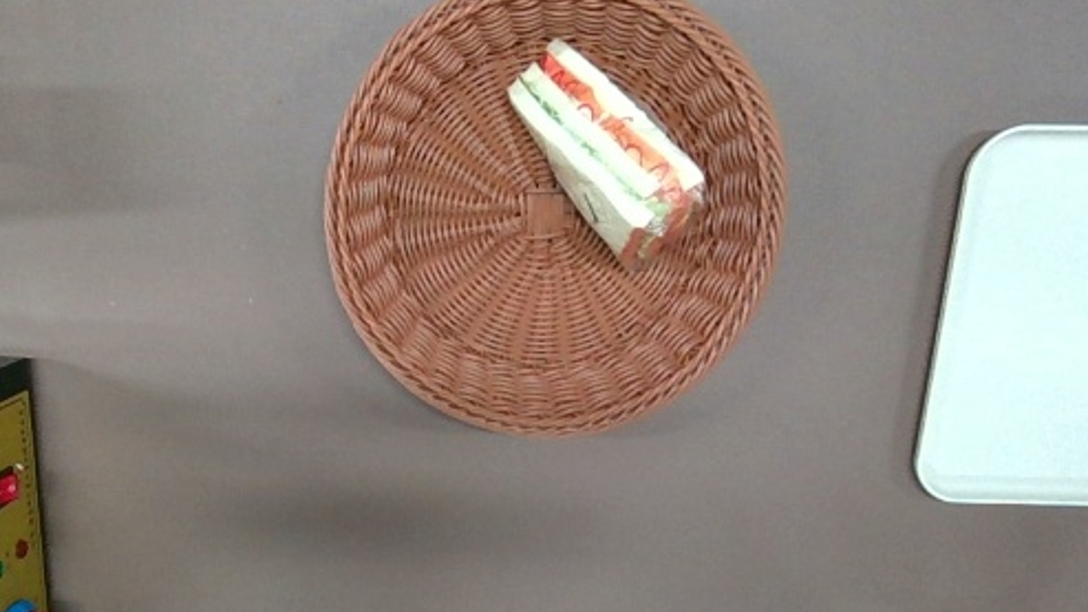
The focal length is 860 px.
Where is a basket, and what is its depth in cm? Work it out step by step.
Position in the image: (480, 290)
Edges: (327, 199), (784, 199)
Size in the image = 784 - 327 = 457 px
Real size: about 29.0 cm
Distance = focal length * real size / size in the image = 860 * 29.0 / 457 = 54.6 cm
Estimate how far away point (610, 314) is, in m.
0.603
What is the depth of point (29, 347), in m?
0.646
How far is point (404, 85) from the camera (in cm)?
54.7
